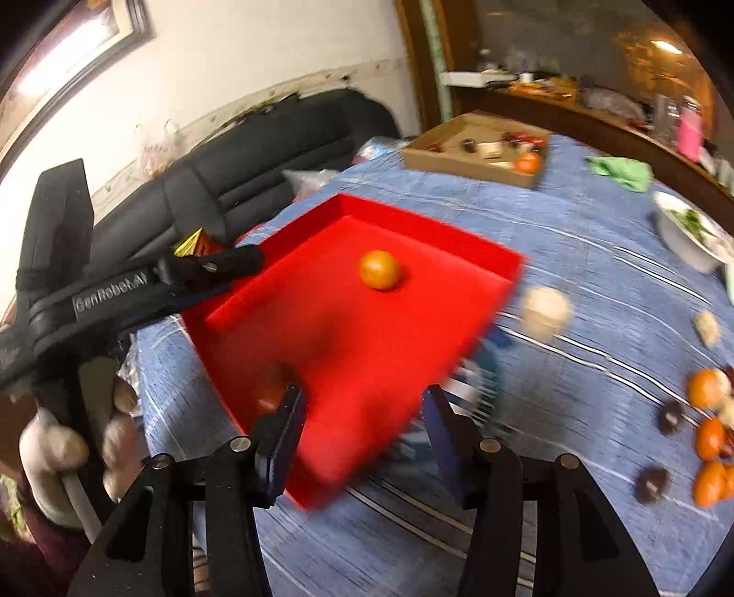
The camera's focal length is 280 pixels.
Is it more than 200mm from the camera to the surface at [475, 444]?

no

How long would a straight line from the surface at [475, 444] to the surface at [541, 273] be, in mm? Number only.

215

Judging by depth only, is the surface at [541, 273] nearer to the viewer than the surface at [497, 235]?

yes

Kindly provide the distance between the surface at [551, 294] and the surface at [497, 235]. Use mm. Number only.

120

